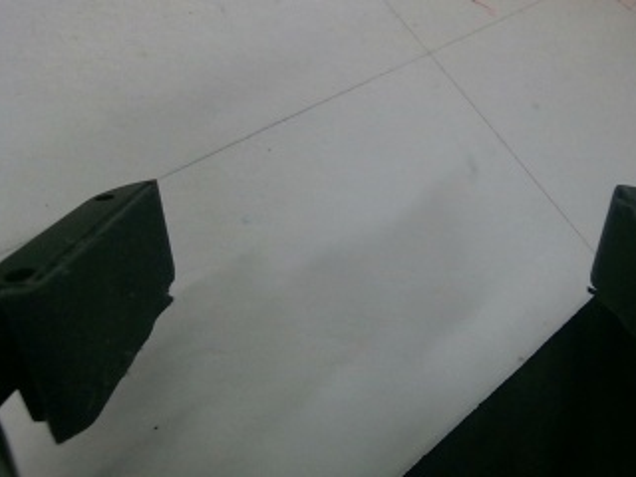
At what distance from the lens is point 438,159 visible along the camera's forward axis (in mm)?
149

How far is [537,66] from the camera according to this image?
0.174 m

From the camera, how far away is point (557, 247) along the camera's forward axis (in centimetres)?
14.4

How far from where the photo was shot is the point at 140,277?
3.14 inches

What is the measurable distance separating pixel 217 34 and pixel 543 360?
0.154 metres

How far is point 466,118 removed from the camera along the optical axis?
158 millimetres

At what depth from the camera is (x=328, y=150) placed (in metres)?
0.144

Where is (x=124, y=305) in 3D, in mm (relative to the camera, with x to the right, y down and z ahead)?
(-32, 11, 75)

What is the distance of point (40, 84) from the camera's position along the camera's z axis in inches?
5.43

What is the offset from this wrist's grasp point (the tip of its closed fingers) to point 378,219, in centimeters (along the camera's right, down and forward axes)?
(0.5, -0.1, 3.1)

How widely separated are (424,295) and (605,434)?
6.8cm

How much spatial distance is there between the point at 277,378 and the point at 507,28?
0.170 metres

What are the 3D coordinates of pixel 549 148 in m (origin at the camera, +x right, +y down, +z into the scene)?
(0.090, -0.035, 0.160)

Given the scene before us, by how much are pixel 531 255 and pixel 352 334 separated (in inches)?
2.72

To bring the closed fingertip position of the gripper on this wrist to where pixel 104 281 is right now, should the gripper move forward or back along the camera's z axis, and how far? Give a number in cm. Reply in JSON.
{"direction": "back", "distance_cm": 3.6}

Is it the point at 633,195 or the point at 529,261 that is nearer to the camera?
the point at 633,195

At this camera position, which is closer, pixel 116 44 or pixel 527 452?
pixel 527 452

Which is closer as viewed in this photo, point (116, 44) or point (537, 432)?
point (537, 432)

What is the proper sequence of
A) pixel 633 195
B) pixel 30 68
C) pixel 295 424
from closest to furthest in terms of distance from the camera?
pixel 633 195
pixel 295 424
pixel 30 68

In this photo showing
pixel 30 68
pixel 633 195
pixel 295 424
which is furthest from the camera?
pixel 30 68

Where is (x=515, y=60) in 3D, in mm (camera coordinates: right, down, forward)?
(83, -74, 173)

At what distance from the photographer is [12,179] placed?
12.6cm

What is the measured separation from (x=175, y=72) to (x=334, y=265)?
0.272ft

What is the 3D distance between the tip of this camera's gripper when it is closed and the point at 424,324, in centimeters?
4.1

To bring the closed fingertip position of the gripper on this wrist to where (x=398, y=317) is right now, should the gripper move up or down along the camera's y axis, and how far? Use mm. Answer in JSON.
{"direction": "down", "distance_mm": 28}

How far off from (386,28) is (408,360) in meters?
0.126

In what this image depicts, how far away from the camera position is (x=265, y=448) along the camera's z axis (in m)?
0.110
